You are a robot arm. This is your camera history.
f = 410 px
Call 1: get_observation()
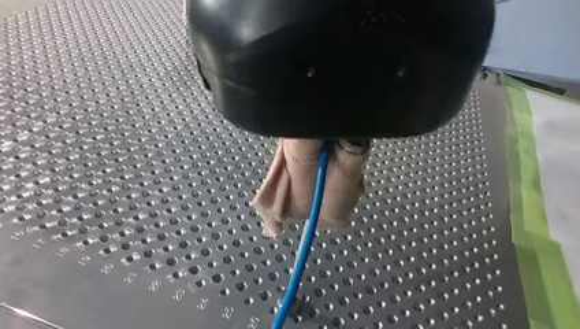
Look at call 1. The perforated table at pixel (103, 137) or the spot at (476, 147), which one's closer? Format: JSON {"estimate": "perforated table at pixel (103, 137)"}
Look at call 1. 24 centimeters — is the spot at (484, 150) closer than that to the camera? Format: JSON {"estimate": false}
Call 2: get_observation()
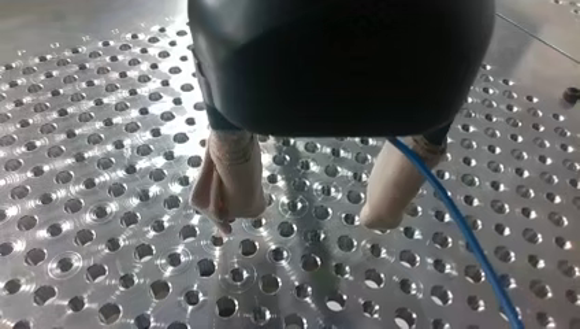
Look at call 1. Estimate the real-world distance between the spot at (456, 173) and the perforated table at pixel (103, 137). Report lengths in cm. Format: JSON {"estimate_cm": 41.1}
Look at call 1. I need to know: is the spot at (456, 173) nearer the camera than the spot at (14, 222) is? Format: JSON {"estimate": false}
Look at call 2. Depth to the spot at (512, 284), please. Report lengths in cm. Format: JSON {"estimate_cm": 18.1}
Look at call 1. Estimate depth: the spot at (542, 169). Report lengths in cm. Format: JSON {"estimate_cm": 55.5}
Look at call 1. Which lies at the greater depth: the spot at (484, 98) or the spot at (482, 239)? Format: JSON {"estimate": "spot at (484, 98)"}
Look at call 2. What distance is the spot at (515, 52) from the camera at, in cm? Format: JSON {"estimate_cm": 30.4}
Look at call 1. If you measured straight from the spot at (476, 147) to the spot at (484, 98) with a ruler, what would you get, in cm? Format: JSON {"estimate_cm": 17.2}
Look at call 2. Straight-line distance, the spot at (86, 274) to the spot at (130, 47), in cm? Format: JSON {"estimate_cm": 17.0}
